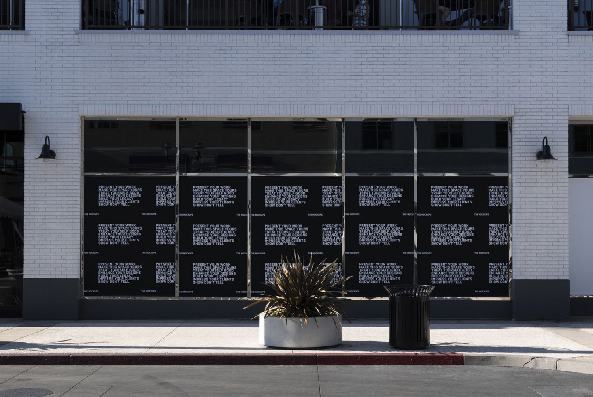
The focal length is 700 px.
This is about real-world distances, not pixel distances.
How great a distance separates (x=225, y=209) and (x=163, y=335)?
3.16 m

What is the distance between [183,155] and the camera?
1441cm

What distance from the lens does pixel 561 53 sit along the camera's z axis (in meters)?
14.3

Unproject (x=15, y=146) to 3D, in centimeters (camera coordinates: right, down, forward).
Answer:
(-586, -109, 1462)

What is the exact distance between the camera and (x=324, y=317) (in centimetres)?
1088

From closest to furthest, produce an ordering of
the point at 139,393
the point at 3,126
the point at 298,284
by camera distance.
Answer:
the point at 139,393
the point at 298,284
the point at 3,126

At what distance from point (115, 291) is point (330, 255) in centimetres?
444

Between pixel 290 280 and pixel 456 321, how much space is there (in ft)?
15.1

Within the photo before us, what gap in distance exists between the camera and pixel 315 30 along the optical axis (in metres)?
14.8

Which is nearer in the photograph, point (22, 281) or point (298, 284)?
point (298, 284)

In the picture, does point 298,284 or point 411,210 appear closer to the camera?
point 298,284

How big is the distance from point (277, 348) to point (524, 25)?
8.44m

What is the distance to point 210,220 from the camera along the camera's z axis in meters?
14.4

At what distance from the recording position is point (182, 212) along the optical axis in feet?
47.2

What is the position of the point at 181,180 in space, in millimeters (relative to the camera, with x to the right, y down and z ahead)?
(-2356, -361, 14398)

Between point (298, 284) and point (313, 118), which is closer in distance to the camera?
point (298, 284)

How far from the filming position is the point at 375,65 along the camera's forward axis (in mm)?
14367

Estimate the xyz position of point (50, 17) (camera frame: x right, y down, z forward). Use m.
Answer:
(-5.04, -3.71, 14.38)

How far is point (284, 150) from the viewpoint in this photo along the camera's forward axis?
1442cm

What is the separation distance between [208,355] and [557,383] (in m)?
4.80

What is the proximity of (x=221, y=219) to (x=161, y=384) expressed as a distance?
5.94m

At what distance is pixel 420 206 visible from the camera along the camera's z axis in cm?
1434

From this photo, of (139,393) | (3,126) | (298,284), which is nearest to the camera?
(139,393)
